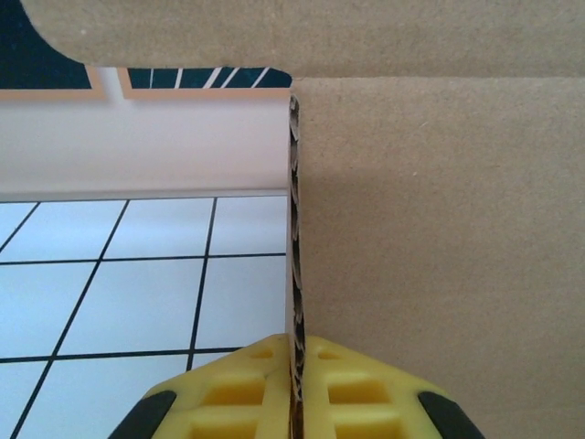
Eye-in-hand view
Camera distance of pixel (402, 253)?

Roughly 0.112m.

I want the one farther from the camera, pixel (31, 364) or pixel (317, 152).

Pixel (31, 364).

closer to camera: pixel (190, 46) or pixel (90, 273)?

Pixel (190, 46).

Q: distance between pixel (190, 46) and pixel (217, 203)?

Roughly 0.345m.

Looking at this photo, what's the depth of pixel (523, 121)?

Roughly 0.098m.

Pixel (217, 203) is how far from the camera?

Roughly 0.411m.

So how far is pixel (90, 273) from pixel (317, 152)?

Roughly 0.304m.

